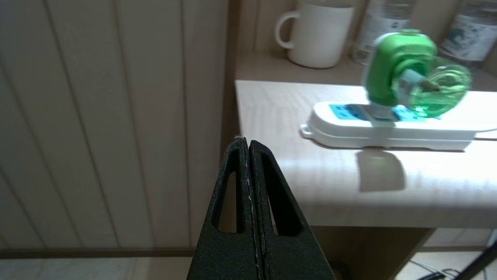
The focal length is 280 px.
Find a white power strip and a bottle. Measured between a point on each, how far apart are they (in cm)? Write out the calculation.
White power strip: at (341, 125), depth: about 27.4 cm
Bottle: at (387, 17), depth: about 43.7 cm
Gap in the image plane: about 23.6 cm
Depth gap = 43.7 - 27.4 = 16.3 cm
Total distance = sqrt(gap in the image plane^2 + depth gap^2) = sqrt(23.6^2 + 16.3^2) = 28.7 cm
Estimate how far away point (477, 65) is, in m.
0.484
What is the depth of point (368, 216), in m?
0.281
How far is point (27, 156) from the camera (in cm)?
69.8
